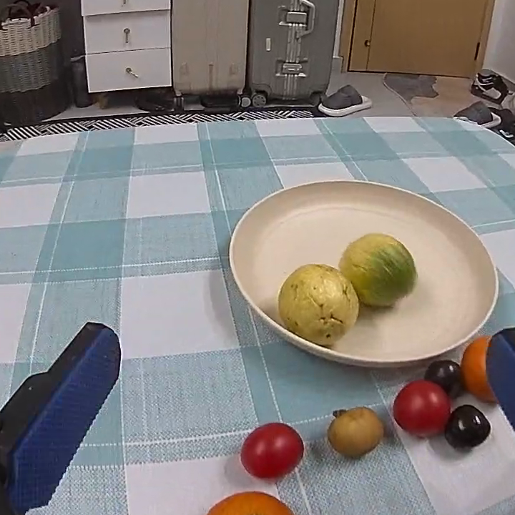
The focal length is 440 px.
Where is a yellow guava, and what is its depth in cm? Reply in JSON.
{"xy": [317, 305], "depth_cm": 27.1}
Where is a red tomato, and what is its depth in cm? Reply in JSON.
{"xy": [271, 450], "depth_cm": 19.8}
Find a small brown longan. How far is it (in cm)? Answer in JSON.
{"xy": [354, 430], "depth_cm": 22.0}
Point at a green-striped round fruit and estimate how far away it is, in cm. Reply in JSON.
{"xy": [378, 270], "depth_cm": 30.8}
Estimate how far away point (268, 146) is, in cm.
56.7
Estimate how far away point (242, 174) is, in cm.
49.8
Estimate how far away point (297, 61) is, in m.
1.80
